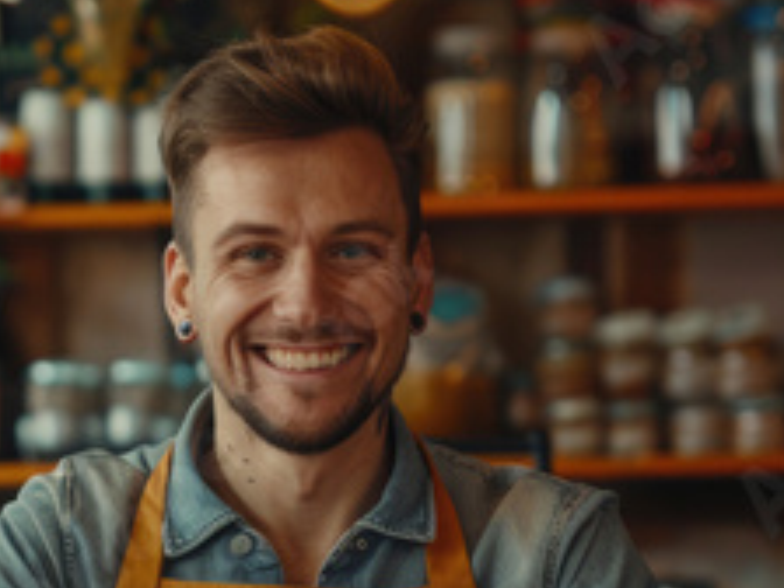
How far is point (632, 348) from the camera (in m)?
3.658
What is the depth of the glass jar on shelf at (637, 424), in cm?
362.5
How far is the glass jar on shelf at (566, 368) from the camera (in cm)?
367.0
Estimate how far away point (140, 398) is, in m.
3.682
